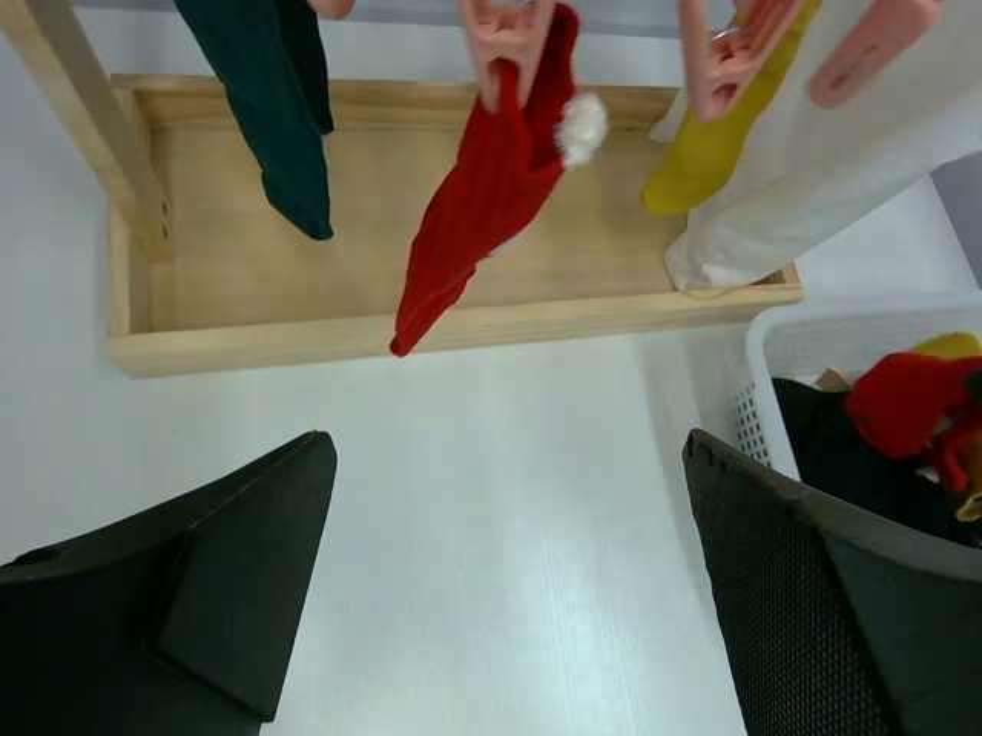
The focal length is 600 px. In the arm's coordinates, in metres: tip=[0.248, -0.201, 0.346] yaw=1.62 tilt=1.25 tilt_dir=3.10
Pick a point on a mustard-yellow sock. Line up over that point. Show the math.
Mustard-yellow sock: at (697, 167)
Going straight down, the gripper lands at: (399, 547)
Offset right in the picture ≈ 0.176 m
Offset up in the picture ≈ 0.244 m
Picture right, in the arm's axes = (cos(yaw), sin(yaw)) = (cos(1.62), sin(1.62)) = (-0.049, 0.999)
Picture up, in the arm's axes = (-sin(yaw), cos(yaw)) = (-0.999, -0.049)
Move = offset right × picture right + offset up × picture up = 0.176 × (-0.049, 0.999) + 0.244 × (-0.999, -0.049) = (-0.252, 0.164) m
Target = tip + move = (0.248, -0.201) + (-0.252, 0.164) = (-0.004, -0.037) m
Length of the move = √((-0.252)² + 0.164²) = 0.301 m
Already lined up (within 0.02 m)? 0.301 ≥ 0.02, so no
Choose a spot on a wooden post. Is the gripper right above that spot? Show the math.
Wooden post: at (42, 29)
Going straight down, the gripper lands at: (399, 547)
Offset right in the picture ≈ -0.194 m
Offset up in the picture ≈ 0.209 m
Picture right, in the arm's axes = (cos(yaw), sin(yaw)) = (cos(1.62), sin(1.62)) = (-0.049, 0.999)
Picture up, in the arm's axes = (-sin(yaw), cos(yaw)) = (-0.999, -0.049)
Move = offset right × picture right + offset up × picture up = -0.194 × (-0.049, 0.999) + 0.209 × (-0.999, -0.049) = (-0.199, -0.204) m
Target = tip + move = (0.248, -0.201) + (-0.199, -0.204) = (0.049, -0.405) m
Length of the move = √((-0.199)² + (-0.204)²) = 0.285 m
Lined up (within 0.02 m)? 0.285 ≥ 0.02, so no
